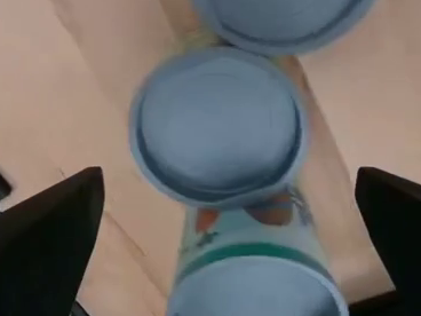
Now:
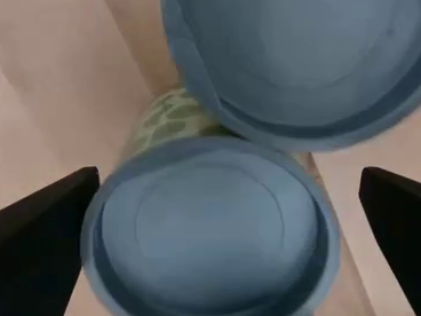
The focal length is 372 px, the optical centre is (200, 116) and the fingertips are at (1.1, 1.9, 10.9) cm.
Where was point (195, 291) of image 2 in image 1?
[207, 170]
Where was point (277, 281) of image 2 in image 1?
[268, 161]
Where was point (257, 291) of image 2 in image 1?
[253, 170]
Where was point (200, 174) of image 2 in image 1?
[210, 78]
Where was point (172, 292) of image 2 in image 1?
[192, 170]
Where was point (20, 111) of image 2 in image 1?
[76, 55]
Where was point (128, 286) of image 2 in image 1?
[160, 166]
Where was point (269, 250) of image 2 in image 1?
[261, 138]
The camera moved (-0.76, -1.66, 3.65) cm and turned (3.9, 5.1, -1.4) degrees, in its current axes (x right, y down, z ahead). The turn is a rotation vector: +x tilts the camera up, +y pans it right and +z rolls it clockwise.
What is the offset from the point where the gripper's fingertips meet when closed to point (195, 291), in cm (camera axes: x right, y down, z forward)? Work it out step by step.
Match in image 1: (207, 170)
Lens distortion: small
Corrected for the turn = (207, 170) rotated by (-3.9, -5.1, 1.4) degrees = (172, 196)
Shift in y = 196 - 291 = -95 px
Pixels from centre = 196 - 116 = 80 px
Depth = (focal length * move down - pixels from centre * move ahead) / shift = (372 * (-1.66) - 80 * 3.65) / (-95) = (-617.52 - 292) / (-95) = -909.52 / (-95) = 9.6 cm
Right of the camera = (x - centre x) * depth / focal length = (195 - 200) * 9.6 / 372 = -0.1 cm
Down from the camera = (y - centre y) * depth / focal length = (291 - 116) * 9.6 / 372 = 4.5 cm
From the fingertips = (right, down, depth) - fingertips = (-0.1, 4.5, 9.6) - (1.1, 1.9, 10.9) = (-1.2, 2.6, -1.3) cm
Between the fingers? no
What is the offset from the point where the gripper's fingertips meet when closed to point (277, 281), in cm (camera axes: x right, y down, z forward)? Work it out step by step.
Match in image 1: (268, 161)
Lens distortion: small
Corrected for the turn = (268, 161) rotated by (-3.9, -5.1, 1.4) degrees = (233, 188)
Shift in y = 188 - 281 = -93 px
Pixels from centre = 188 - 116 = 72 px
Depth = (focal length * move down - pixels from centre * move ahead) / shift = (372 * (-1.66) - 72 * 3.65) / (-93) = (-617.52 - 262.8) / (-93) = -880.32 / (-93) = 9.5 cm
Right of the camera = (x - centre x) * depth / focal length = (277 - 200) * 9.5 / 372 = 2.0 cm
Down from the camera = (y - centre y) * depth / focal length = (281 - 116) * 9.5 / 372 = 4.2 cm
From the fingertips = (right, down, depth) - fingertips = (2.0, 4.2, 9.5) - (1.1, 1.9, 10.9) = (0.9, 2.3, -1.4) cm
Between the fingers? maybe
